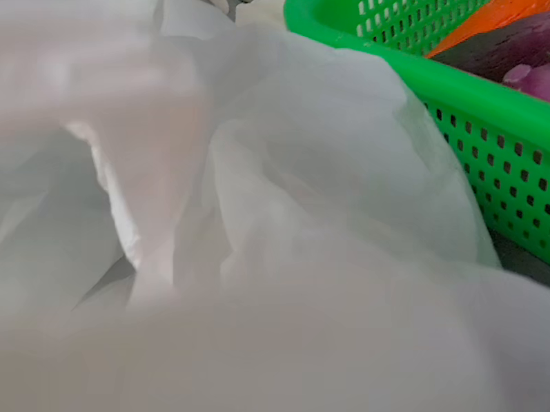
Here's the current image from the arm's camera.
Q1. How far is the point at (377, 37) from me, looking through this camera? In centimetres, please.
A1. around 34.9 centimetres

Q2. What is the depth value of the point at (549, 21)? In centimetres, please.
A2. around 33.7 centimetres

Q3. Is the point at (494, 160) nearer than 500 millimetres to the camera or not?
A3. yes

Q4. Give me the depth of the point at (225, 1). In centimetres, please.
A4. around 45.1 centimetres

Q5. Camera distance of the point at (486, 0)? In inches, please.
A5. around 15.4 inches

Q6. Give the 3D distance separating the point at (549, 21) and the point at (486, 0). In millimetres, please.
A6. around 66 millimetres

